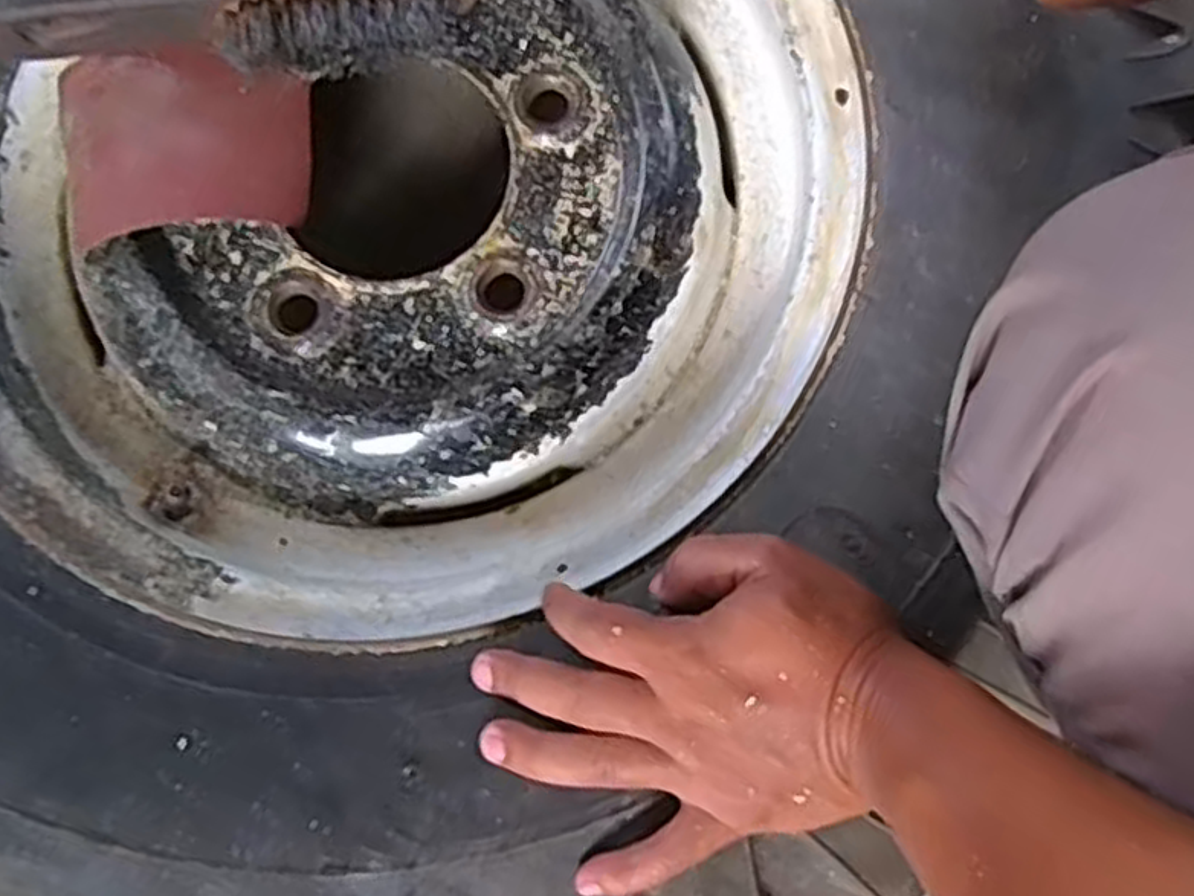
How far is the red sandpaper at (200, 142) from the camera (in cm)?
46.7
